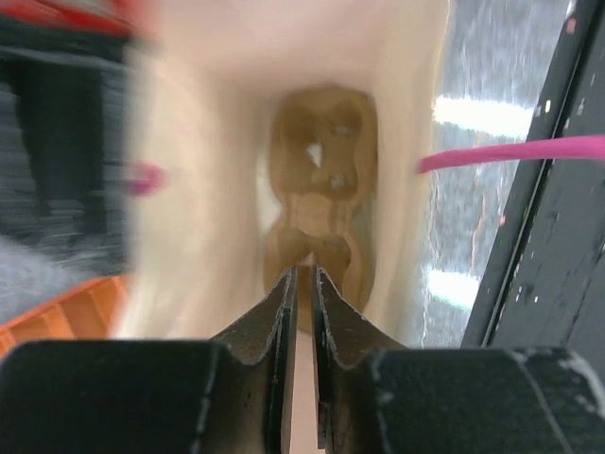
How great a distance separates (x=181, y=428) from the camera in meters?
0.029

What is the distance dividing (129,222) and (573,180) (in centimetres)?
35.8

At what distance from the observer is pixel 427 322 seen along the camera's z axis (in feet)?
1.207

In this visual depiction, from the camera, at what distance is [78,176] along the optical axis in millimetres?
91

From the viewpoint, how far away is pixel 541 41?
314 millimetres

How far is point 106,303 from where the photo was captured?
0.448m

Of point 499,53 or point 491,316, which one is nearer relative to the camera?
point 499,53

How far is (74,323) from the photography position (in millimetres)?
418

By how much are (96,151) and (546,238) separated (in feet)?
1.188

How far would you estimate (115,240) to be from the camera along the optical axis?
11.2 cm

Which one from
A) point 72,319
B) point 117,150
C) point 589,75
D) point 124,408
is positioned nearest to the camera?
point 124,408

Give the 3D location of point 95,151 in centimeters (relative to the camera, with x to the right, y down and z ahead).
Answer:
(-5.1, -1.8, 8.9)

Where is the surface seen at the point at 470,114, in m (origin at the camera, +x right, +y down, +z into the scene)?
(0.147, -0.103, 0.334)

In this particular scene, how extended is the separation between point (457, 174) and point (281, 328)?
0.304m

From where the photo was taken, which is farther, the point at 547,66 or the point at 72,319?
the point at 72,319

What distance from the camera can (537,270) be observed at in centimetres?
33.7

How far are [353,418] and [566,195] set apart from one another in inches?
14.22
